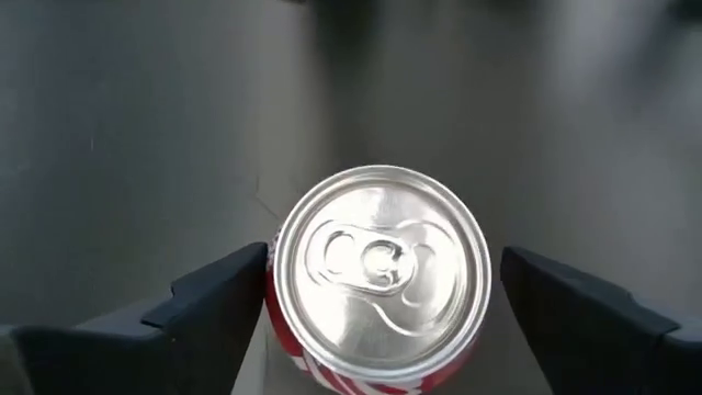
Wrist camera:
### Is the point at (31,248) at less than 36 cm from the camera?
Yep.

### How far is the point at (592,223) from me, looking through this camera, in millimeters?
Roughly 228 mm.

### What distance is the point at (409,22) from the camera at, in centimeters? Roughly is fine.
Roughly 29 cm.

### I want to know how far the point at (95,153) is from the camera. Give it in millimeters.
Roughly 238 mm.

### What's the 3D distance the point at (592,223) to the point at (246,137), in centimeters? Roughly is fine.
Roughly 24 cm.

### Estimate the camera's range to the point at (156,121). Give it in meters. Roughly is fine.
Roughly 0.25 m.

